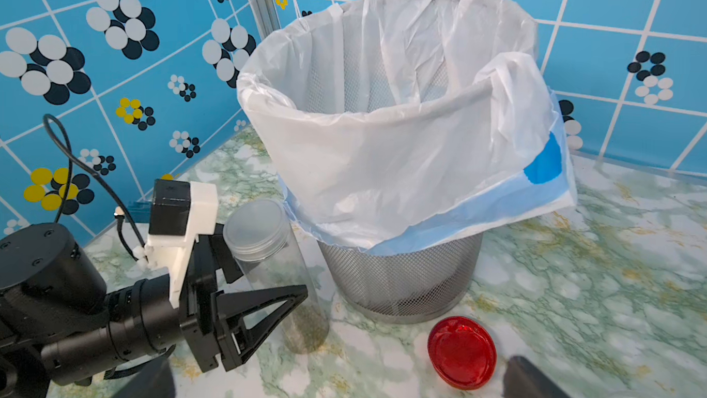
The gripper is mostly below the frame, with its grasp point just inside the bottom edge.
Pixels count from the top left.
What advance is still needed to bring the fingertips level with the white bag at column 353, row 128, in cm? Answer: Approx. 13.9 centimetres.
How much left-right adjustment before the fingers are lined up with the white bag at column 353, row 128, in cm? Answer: 1.3 centimetres right to line up with the white bag at column 353, row 128.
